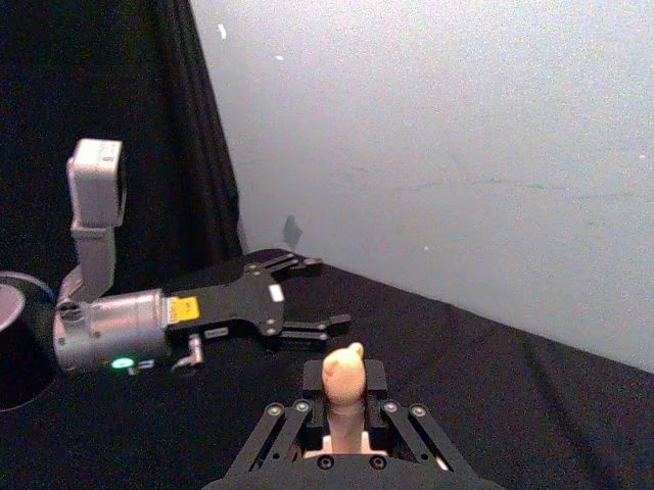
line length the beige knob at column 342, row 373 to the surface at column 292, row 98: 0.63 m
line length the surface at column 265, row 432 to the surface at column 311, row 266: 0.28 m
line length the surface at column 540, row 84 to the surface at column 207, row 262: 0.79 m
